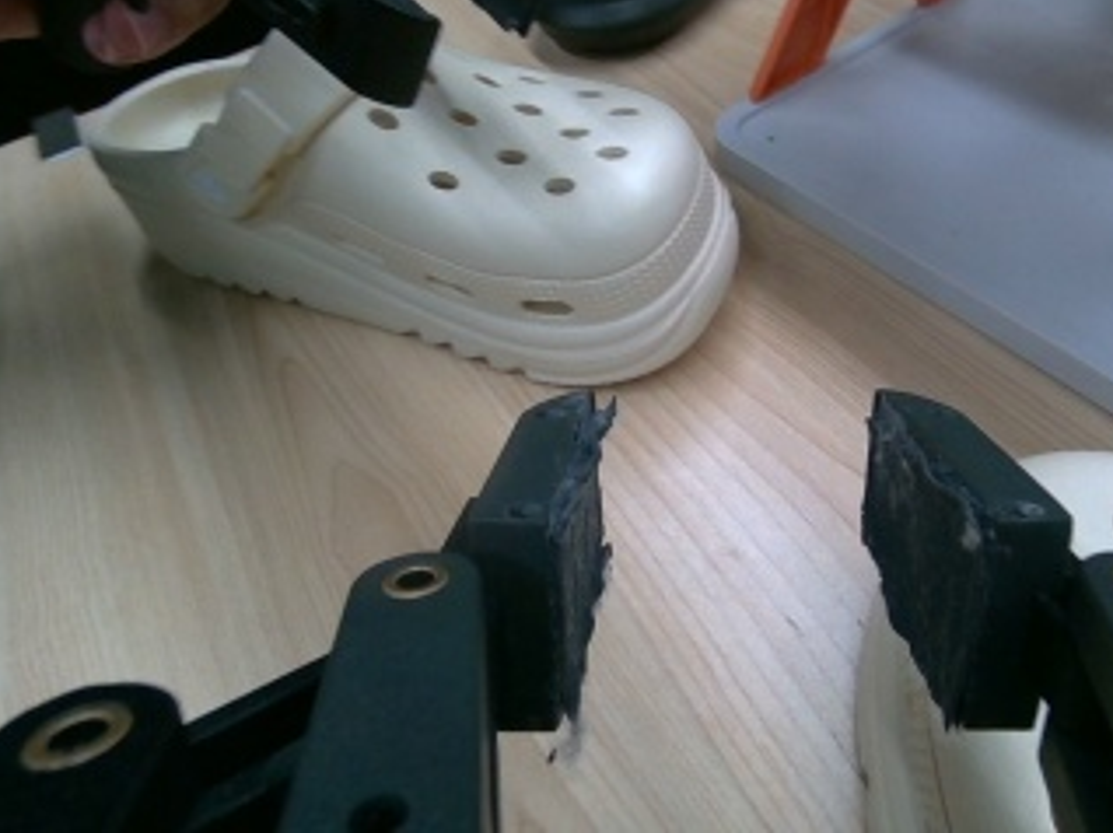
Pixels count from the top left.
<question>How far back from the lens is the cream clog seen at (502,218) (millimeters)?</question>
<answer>217 millimeters.</answer>
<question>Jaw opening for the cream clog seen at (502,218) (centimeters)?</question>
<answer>9.5 centimeters.</answer>
